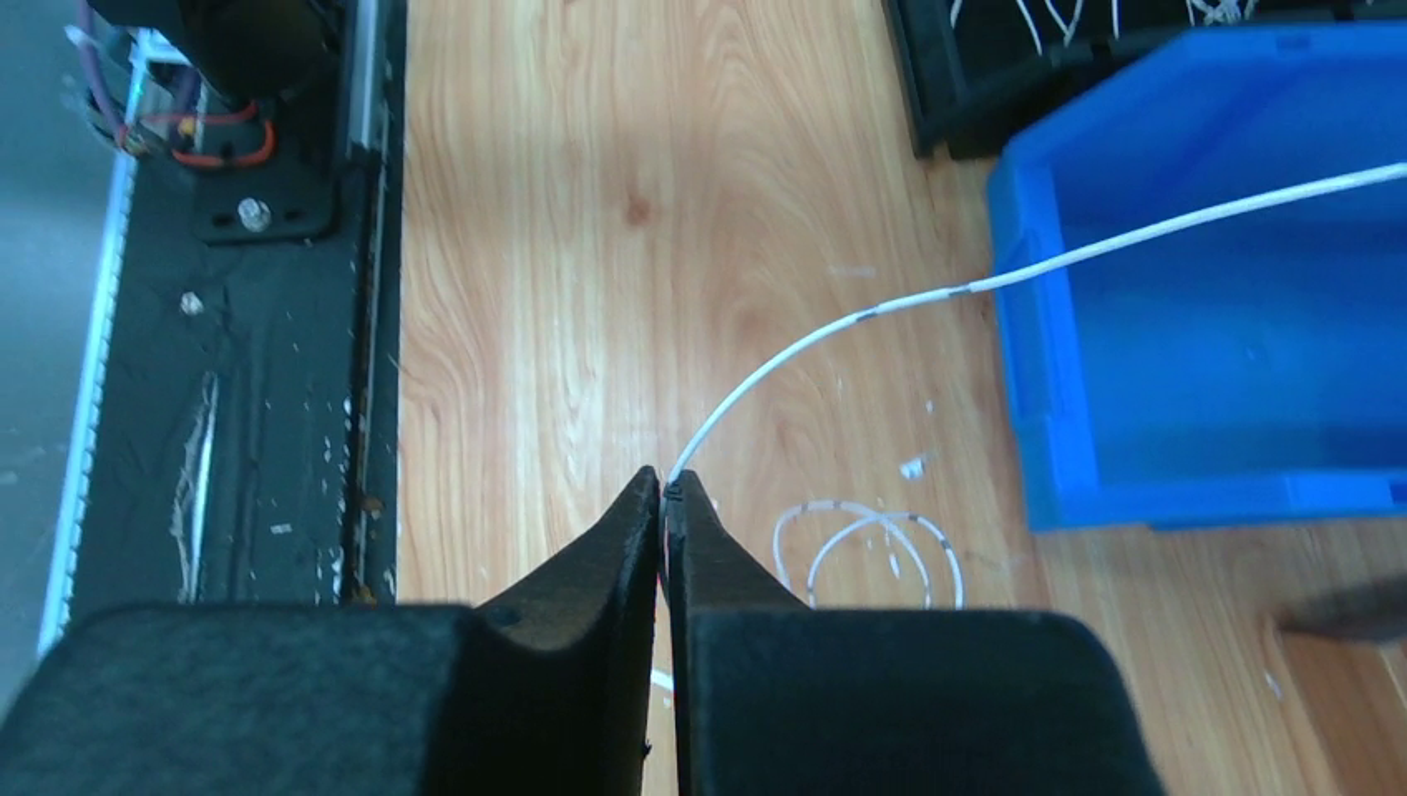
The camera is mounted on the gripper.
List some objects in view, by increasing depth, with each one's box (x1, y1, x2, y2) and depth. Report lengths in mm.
1. blue plastic bin: [989, 23, 1407, 531]; 307 mm
2. black plastic bin: [883, 0, 1407, 159]; 337 mm

